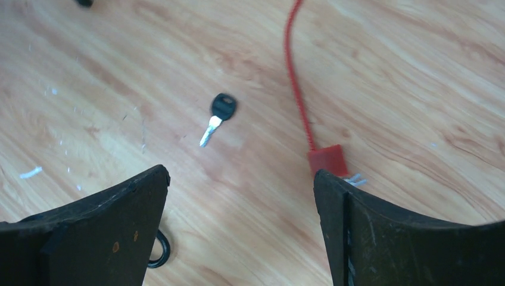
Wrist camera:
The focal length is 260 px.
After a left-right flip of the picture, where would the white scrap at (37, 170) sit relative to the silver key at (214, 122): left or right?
right
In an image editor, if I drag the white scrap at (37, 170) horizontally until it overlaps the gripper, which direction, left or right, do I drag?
right
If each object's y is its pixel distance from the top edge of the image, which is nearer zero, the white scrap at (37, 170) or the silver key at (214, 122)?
the silver key
